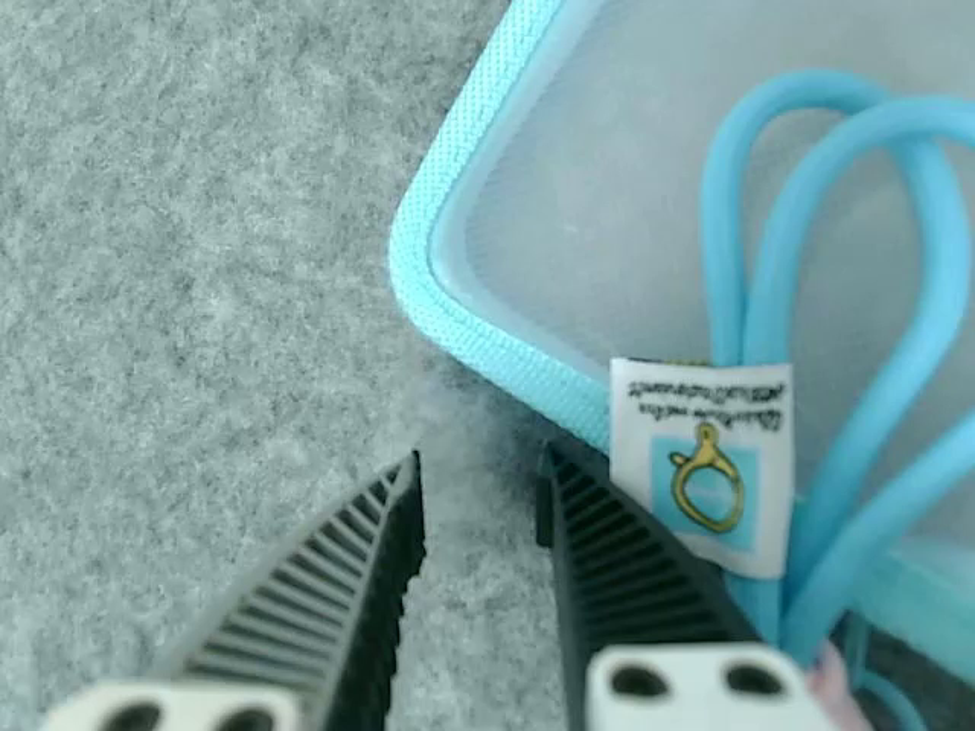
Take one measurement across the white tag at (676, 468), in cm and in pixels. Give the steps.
Real size ≈ 2.7 cm
Edges: (611, 468), (792, 468)
Size in the image = 792 - 611 = 181 px
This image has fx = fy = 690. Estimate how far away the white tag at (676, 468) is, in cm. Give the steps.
Depth = focal length × real size / size in the image = 690 × 2.7 / 181 = 10.3 cm
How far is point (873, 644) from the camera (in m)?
0.120
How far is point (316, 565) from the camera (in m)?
0.098
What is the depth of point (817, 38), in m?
0.137
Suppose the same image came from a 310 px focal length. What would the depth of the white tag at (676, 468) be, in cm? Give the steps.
Depth = focal length × real size / size in the image = 310 × 2.7 / 181 = 4.6 cm
